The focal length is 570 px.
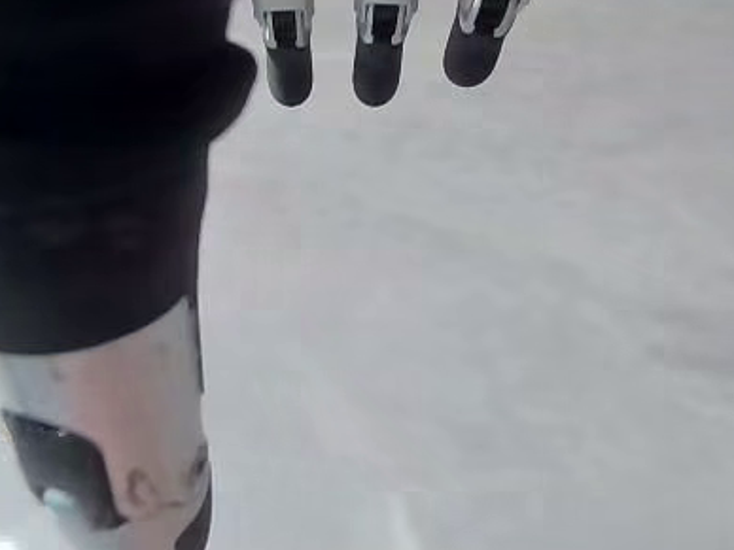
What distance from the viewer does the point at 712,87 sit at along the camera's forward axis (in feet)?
1.047

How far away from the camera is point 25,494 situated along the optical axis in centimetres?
22.1

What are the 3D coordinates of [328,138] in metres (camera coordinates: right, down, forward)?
(-0.023, -0.079, 0.326)

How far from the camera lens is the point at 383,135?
324 millimetres

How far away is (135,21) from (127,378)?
1.62 inches

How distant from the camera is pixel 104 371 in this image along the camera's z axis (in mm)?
65

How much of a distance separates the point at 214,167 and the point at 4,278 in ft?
0.915

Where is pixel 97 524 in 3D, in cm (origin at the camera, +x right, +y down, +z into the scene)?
(-3.7, 3.4, 7.6)

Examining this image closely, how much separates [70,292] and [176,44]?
29mm

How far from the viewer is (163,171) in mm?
59

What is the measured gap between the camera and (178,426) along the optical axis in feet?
0.260

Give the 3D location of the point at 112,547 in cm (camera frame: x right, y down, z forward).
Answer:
(-3.7, 3.9, 8.1)

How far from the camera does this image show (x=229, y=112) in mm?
65

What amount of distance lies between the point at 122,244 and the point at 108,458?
0.096 feet

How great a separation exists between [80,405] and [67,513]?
2.0cm

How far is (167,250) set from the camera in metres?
0.065

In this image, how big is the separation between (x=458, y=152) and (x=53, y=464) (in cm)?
27.0

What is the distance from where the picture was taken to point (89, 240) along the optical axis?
2.21 inches
